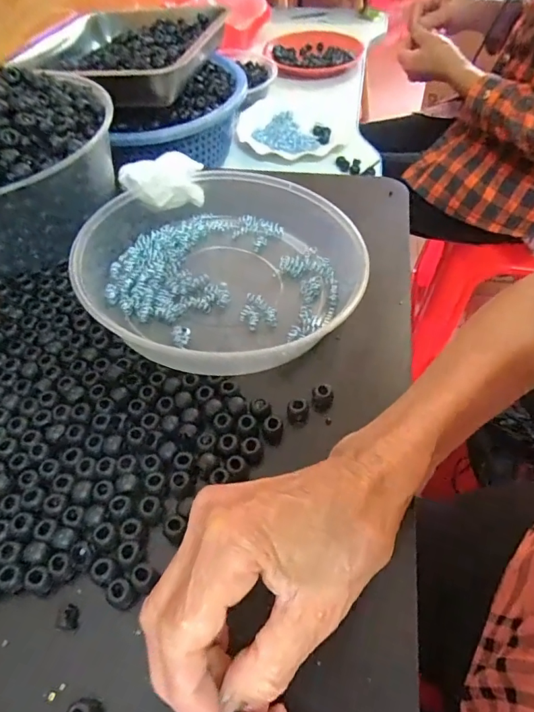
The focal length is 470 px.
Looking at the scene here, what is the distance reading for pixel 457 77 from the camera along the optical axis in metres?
0.77

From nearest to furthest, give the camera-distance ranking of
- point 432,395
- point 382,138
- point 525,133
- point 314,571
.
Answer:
point 314,571 → point 432,395 → point 525,133 → point 382,138

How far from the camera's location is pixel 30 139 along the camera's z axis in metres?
0.37

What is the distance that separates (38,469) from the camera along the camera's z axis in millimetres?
307

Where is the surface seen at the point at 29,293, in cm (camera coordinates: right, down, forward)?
(-20.6, -5.5, 41.0)

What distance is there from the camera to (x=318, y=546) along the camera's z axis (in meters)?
0.18

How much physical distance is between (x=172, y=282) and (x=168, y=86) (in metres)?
0.30

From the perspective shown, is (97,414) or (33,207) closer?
(97,414)

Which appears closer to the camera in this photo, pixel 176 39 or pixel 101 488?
pixel 101 488

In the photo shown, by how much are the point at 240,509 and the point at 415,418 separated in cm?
9.9

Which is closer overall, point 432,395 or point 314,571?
point 314,571

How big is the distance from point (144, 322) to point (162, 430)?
3.80 inches

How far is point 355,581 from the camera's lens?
0.19 meters

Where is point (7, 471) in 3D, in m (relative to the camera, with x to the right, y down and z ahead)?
(-0.168, 0.075, 0.306)

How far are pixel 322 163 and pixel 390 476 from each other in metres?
0.62

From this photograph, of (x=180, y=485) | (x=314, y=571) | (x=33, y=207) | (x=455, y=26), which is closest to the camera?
(x=314, y=571)

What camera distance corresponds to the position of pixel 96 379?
13.76 inches

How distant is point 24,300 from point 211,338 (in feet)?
0.57

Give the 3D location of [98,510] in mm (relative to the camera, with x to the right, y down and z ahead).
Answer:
(-103, 95, 289)

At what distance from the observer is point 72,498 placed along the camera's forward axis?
29.4 cm

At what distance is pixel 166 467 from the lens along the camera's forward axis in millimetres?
304

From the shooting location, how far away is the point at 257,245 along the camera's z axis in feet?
1.43

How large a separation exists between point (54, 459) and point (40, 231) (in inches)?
8.15
